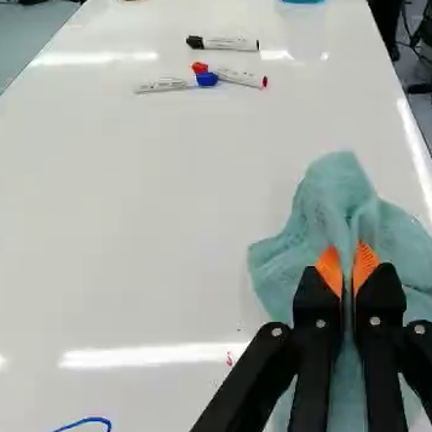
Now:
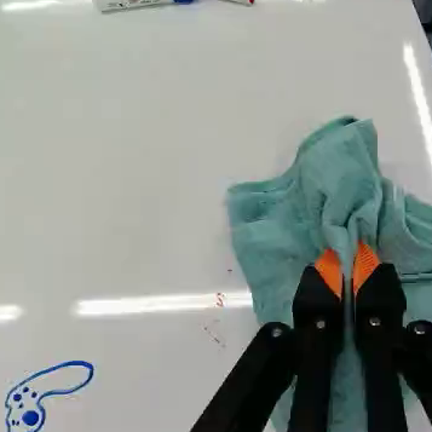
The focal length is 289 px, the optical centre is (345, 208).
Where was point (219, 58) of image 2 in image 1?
[235, 135]
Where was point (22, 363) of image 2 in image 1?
[45, 419]
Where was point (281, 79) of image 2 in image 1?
[288, 153]
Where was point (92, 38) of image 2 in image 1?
[126, 116]
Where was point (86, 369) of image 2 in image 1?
[104, 425]
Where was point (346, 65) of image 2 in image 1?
[345, 141]
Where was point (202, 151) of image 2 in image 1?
[218, 218]
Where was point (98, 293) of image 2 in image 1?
[119, 351]
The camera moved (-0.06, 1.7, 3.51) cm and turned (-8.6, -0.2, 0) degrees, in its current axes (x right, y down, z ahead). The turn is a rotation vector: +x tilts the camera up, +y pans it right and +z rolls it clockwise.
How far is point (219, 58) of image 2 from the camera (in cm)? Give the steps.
In image 1: (235, 135)
Lens distortion: small
With the camera's turn undone = (235, 135) rotated by (8.6, 0.2, 0) degrees = (231, 87)
Shift in y = 87 - 58 = 29 px
Pixels from centre = 87 - 208 = -121 px
Depth = (focal length * move down - pixels from centre * move ahead) / shift = (289 * 1.7 - (-121) * 3.51) / 29 = (491.3 - (-424.71)) / 29 = 916.01 / 29 = 31.6 cm
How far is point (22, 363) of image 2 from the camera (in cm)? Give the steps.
In image 1: (45, 419)
Lens distortion: too large to triangulate
Depth ≈ 17.9 cm
